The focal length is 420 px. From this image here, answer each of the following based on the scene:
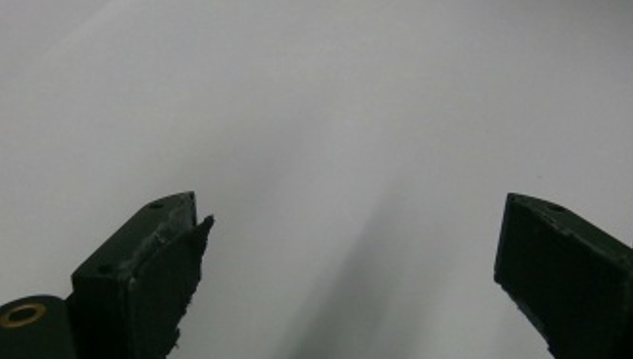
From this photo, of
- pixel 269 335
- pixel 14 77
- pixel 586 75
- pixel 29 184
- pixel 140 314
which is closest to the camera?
pixel 140 314

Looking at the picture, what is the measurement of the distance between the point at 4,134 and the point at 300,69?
139mm

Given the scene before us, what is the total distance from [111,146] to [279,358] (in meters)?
0.118

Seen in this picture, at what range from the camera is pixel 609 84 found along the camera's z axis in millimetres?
222

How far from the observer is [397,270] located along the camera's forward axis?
0.166 m

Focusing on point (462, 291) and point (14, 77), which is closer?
point (462, 291)

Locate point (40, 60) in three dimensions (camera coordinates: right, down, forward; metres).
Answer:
(-0.137, -0.059, 0.205)

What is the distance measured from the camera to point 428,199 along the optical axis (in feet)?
0.598

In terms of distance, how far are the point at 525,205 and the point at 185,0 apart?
21.2 centimetres

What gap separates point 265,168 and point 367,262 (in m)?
0.060

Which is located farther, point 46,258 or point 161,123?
point 161,123

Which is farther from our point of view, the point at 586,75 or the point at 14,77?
the point at 586,75

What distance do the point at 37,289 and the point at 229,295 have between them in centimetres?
7.2

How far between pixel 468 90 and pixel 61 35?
211mm

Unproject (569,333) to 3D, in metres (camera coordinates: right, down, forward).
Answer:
(0.047, 0.029, 0.076)

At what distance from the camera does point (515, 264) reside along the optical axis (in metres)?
0.091

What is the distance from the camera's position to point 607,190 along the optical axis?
0.190 metres

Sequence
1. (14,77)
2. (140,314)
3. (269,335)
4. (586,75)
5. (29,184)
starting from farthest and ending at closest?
1. (586,75)
2. (14,77)
3. (29,184)
4. (269,335)
5. (140,314)

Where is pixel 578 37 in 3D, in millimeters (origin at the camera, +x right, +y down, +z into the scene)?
(150, -81, 238)

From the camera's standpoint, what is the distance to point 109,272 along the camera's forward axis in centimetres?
6.6

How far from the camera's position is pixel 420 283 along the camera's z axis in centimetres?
16.4

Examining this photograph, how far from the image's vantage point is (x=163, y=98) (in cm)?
19.9

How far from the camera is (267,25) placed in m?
0.226
